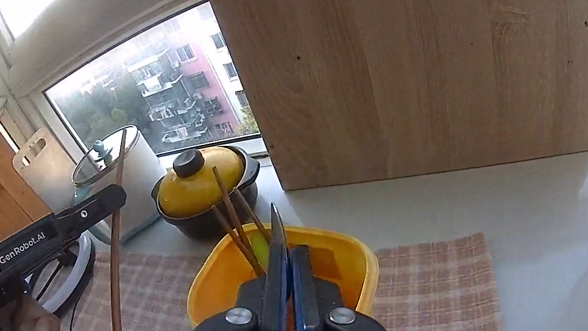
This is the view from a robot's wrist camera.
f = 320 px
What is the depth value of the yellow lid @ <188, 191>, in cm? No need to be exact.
Its depth is about 45 cm.
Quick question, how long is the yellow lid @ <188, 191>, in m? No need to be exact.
It's 0.14 m long.
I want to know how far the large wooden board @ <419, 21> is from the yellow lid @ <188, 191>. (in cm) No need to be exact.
My estimate is 39 cm.
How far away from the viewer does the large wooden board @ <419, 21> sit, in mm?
Looks like 325 mm.
